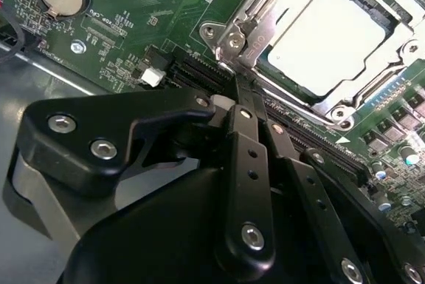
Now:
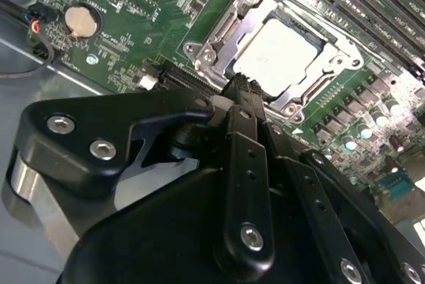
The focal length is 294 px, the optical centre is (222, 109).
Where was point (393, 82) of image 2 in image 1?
out of view
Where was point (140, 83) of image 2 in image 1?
[142, 79]
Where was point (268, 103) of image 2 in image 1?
[311, 105]
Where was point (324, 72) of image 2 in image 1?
[389, 64]
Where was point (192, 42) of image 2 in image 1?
[212, 22]
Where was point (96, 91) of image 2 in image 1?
[84, 89]
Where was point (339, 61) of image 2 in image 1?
[413, 48]
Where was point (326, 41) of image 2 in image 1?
[398, 20]
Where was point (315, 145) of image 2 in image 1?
[363, 157]
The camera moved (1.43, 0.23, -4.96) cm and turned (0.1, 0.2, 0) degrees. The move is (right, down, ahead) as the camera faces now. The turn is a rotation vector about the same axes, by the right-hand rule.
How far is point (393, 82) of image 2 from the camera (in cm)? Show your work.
Same point in image 1: out of view, so can't triangulate
Depth ≈ 19.8 cm
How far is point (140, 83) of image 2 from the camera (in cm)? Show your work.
Same point in image 1: (142, 79)
Lens distortion: small
Corrected for the turn = (142, 79) rotated by (-0.1, -0.2, 0) degrees = (141, 79)
Shift in y = 79 - 83 = -4 px, too small to triangulate
Depth ≈ 19.0 cm
